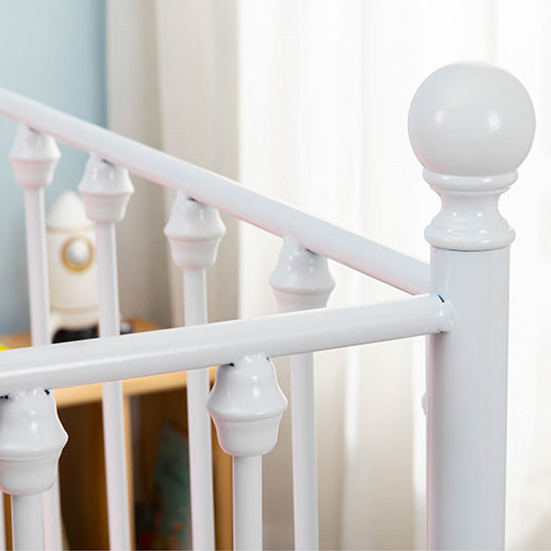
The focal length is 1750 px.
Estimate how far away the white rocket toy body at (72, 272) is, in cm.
192.9
